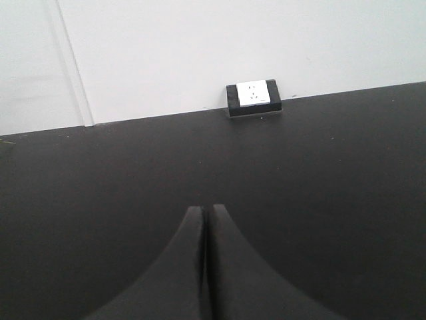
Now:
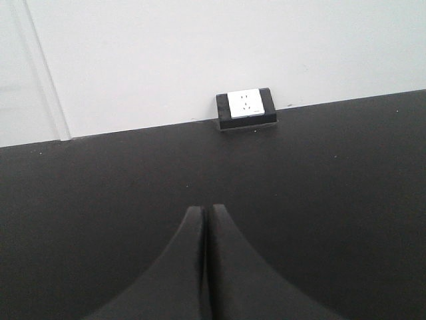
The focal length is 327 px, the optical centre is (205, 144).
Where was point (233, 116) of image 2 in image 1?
[241, 104]
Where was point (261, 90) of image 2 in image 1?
[267, 81]
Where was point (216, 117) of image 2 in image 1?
[226, 106]
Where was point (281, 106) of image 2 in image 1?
[286, 96]
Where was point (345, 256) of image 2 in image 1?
[332, 218]
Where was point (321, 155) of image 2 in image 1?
[319, 139]
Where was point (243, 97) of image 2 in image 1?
[250, 87]
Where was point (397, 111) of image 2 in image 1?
[393, 101]
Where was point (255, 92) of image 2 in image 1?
[262, 83]
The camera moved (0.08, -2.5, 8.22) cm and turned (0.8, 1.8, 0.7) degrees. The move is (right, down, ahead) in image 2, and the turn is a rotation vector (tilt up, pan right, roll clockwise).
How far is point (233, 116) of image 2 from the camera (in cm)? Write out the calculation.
In image 1: (241, 104)
Lens distortion: small
Without the rotation = (241, 104) rotated by (-0.8, -1.8, -0.7) degrees = (230, 108)
Disparity in y = 108 - 116 = -8 px, too small to triangulate
Depth by eye ~ 83.4 cm
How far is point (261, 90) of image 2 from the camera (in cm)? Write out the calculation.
In image 1: (267, 81)
Lens distortion: small
Without the rotation = (267, 81) rotated by (-0.8, -1.8, -0.7) degrees = (256, 85)
Disparity in x = 256 - 261 = -5 px, too small to triangulate
Depth by eye ~ 87.9 cm
